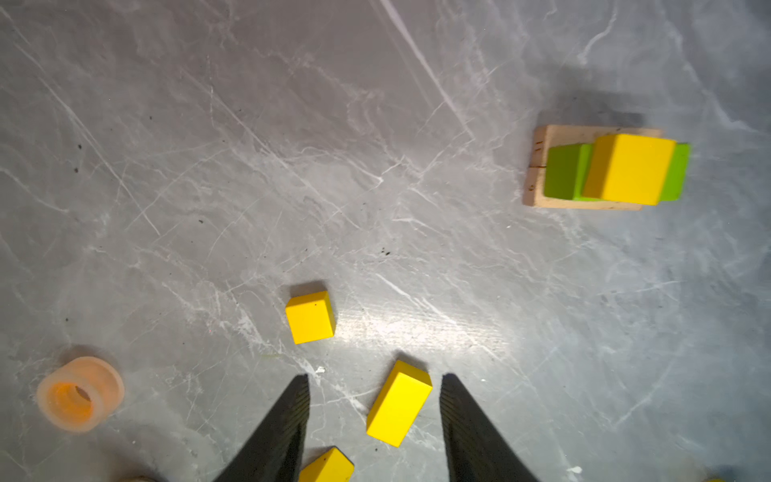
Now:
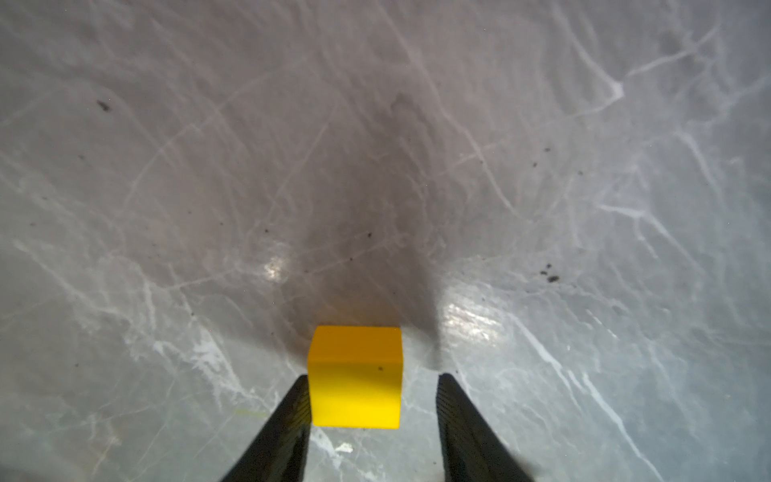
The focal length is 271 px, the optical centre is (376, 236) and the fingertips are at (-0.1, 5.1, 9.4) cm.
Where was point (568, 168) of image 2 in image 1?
[375, 208]
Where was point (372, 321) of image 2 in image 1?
[315, 290]
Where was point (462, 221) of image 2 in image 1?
[341, 236]
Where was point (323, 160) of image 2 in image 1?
[282, 224]
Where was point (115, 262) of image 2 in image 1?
[203, 283]
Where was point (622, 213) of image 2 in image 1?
[403, 220]
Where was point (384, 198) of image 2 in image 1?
[309, 234]
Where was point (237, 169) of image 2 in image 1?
[250, 234]
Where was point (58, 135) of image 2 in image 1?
[183, 235]
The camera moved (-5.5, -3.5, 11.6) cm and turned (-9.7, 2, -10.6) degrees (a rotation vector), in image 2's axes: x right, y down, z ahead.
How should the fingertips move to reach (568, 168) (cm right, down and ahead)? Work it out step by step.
Same point in image 1: (375, 208)
Lens distortion: small
With the camera's turn undone = (375, 208) rotated by (9.7, -2, 10.6) degrees = (375, 160)
Parallax in x = 375 - 568 = -193 px
Pixels from centre = 375 - 376 = -1 px
Depth = (focal length * move right - pixels from centre * move ahead) / parallax = (271 * (-5.5) - (-1) * 11.6) / (-193) = (-1490.5 - (-11.6)) / (-193) = -1478.9 / (-193) = 7.7 cm
Right of the camera = (x - centre x) * depth / focal length = (568 - 376) * 7.7 / 271 = 5.5 cm
Down from the camera = (y - centre y) * depth / focal length = (168 - 236) * 7.7 / 271 = -1.9 cm
From the fingertips = (right, down, depth) - fingertips = (5.5, -1.9, 7.7) - (-0.1, 5.1, 9.4) = (5.6, -7.0, -1.7) cm
Is that point where the fingertips would close? no
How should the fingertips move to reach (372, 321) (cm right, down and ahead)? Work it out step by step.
Same point in image 1: (315, 290)
Lens distortion: small
With the camera's turn undone = (315, 290) rotated by (9.7, -2, 10.6) degrees = (301, 231)
Parallax in y = 231 - 321 = -90 px
Pixels from centre = 231 - 236 = -5 px
Depth = (focal length * move down - pixels from centre * move ahead) / parallax = (271 * (-3.5) - (-5) * 11.6) / (-90) = (-948.5 - (-58)) / (-90) = -890.5 / (-90) = 9.9 cm
Right of the camera: about -0.1 cm
Down from the camera: about 2.9 cm
From the fingertips = (right, down, depth) - fingertips = (-0.1, 2.9, 9.9) - (-0.1, 5.1, 9.4) = (0.0, -2.2, 0.5) cm
Is that point where the fingertips would close? maybe
